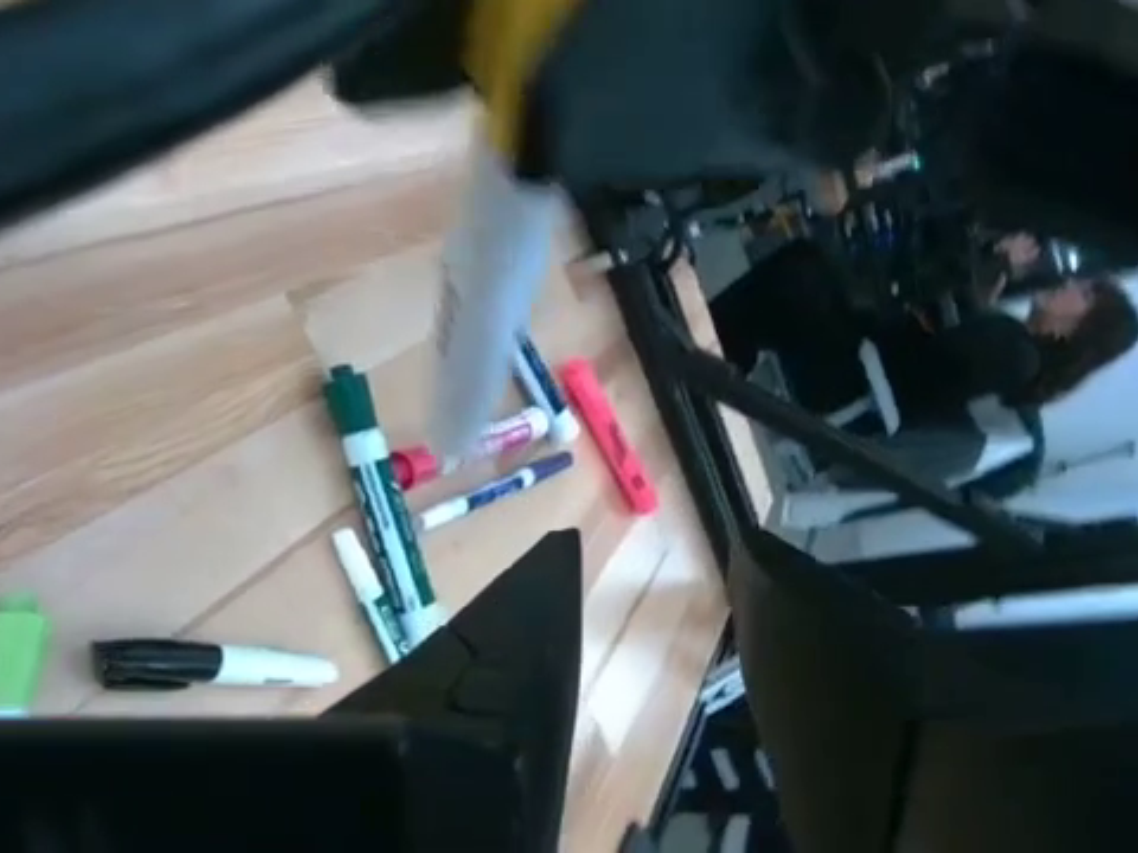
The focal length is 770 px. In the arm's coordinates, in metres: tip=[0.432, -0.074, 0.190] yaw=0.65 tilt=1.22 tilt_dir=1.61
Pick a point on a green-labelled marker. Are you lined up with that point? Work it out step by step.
Green-labelled marker: at (5, 629)
Going straight down, the gripper lands at: (30, 702)
Error right in the image ≈ -0.010 m
Error up in the image ≈ 0.016 m
Image right, in the arm's axes = (cos(yaw), sin(yaw)) = (cos(0.65), sin(0.65)) = (0.796, 0.605)
Image up, in the arm's axes = (-sin(yaw), cos(yaw)) = (-0.605, 0.796)
Move = error right * image right + error up * image up = -0.010 * (0.796, 0.605) + 0.016 * (-0.605, 0.796) = (-0.018, 0.007) m
Goal = tip + move = (0.432, -0.074) + (-0.018, 0.007) = (0.414, -0.067) m
Distance to move = sqrt((-0.018)^2 + 0.007^2) = 0.019 m
Lined up (within 0.02 m)? 0.019 < 0.02, so yes
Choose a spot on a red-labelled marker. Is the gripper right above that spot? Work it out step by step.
Red-labelled marker: at (579, 380)
Going straight down, the gripper lands at: (30, 702)
Error right in the image ≈ 0.241 m
Error up in the image ≈ 0.235 m
Image right, in the arm's axes = (cos(yaw), sin(yaw)) = (cos(0.65), sin(0.65)) = (0.796, 0.605)
Image up, in the arm's axes = (-sin(yaw), cos(yaw)) = (-0.605, 0.796)
Move = error right * image right + error up * image up = 0.241 * (0.796, 0.605) + 0.235 * (-0.605, 0.796) = (0.050, 0.333) m
Goal = tip + move = (0.432, -0.074) + (0.050, 0.333) = (0.482, 0.259) m
Distance to move = sqrt(0.050^2 + 0.333^2) = 0.337 m
Lined up (within 0.02 m)? 0.337 >= 0.02, so no
